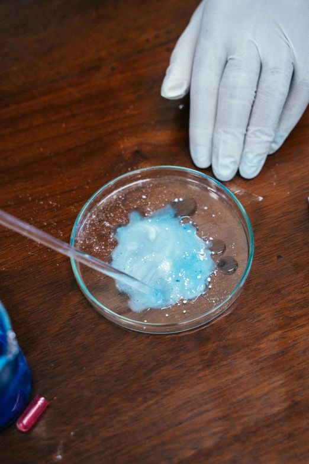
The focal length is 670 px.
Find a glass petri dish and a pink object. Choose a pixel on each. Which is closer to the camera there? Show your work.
Glass petri dish: pixel (150, 200), depth ≈ 38.1 cm
Pink object: pixel (31, 413), depth ≈ 30.6 cm
Depths: 30.6 < 38.1
Closer to the camera: pink object
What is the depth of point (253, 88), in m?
0.379
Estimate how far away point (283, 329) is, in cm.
32.3
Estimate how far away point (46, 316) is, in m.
0.336
